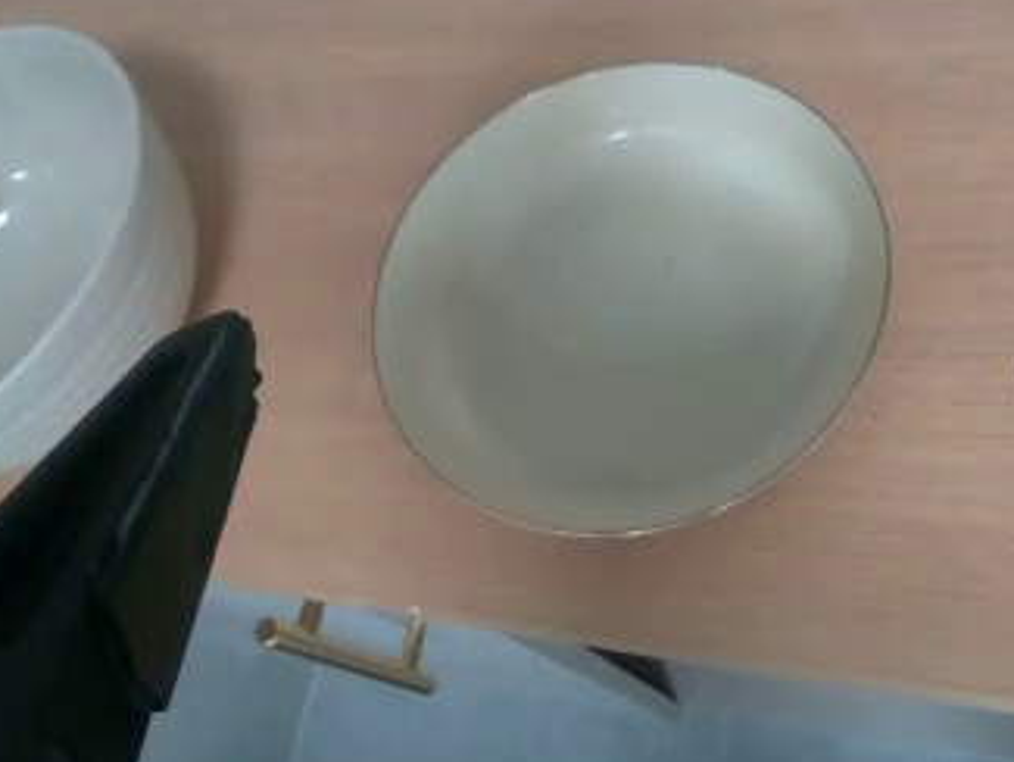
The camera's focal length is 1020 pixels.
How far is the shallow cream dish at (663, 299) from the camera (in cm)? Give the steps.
Physical size ≈ 14.6 cm
Edge pixels: (375, 299), (884, 299)
Size in the image = 884 - 375 = 509 px
Distance = focal length * physical size / size in the image = 1020 * 14.6 / 509 = 29.3 cm
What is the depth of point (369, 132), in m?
0.374
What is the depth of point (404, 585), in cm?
28.7
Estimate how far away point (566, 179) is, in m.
0.327
